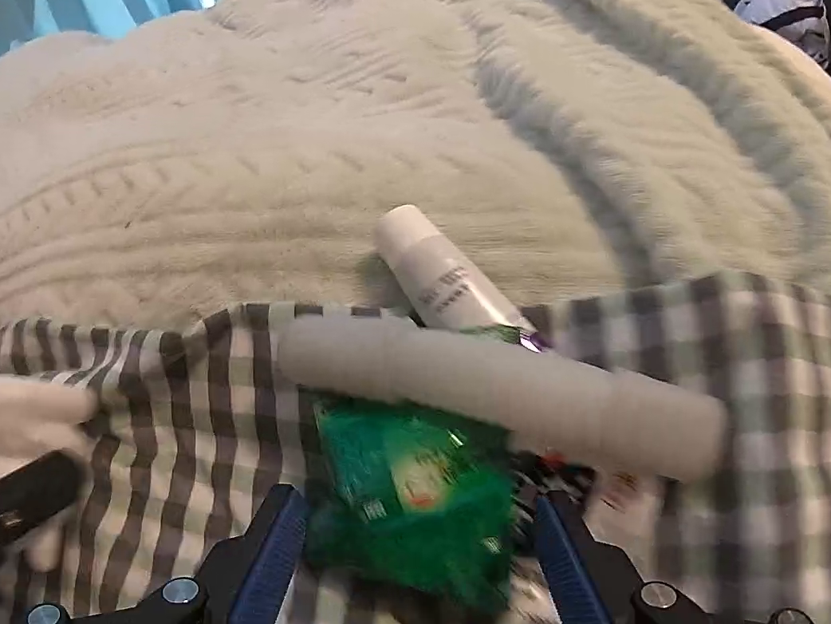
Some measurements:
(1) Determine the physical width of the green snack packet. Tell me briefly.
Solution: Maybe 4.7 cm.
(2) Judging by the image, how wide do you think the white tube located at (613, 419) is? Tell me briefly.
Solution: About 2.0 cm, judging by the image.
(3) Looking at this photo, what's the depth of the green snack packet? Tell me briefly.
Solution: Estimated at 11.9 cm.
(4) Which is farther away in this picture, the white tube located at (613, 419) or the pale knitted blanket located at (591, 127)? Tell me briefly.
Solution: The pale knitted blanket lies farther out.
